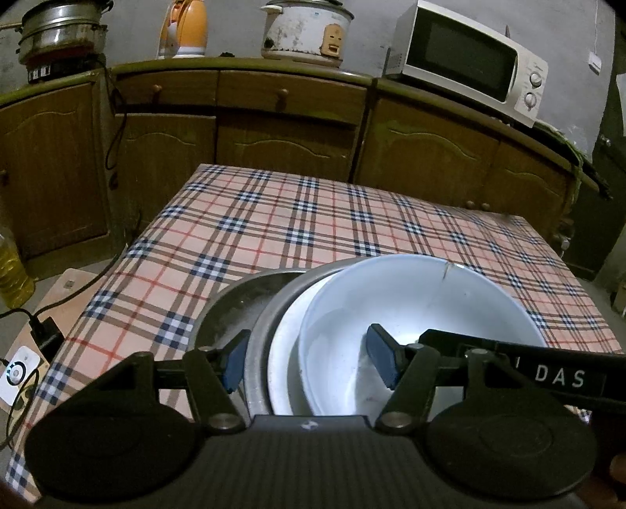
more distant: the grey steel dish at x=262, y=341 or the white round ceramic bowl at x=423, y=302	The white round ceramic bowl.
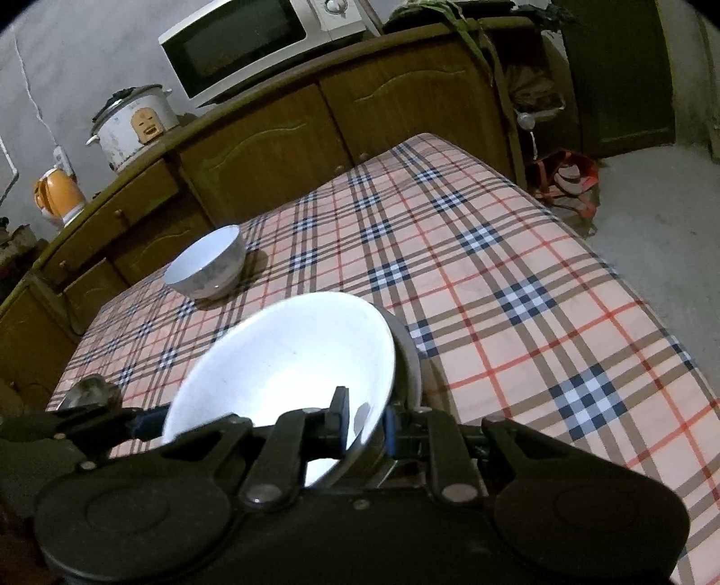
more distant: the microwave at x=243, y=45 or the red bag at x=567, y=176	The red bag.
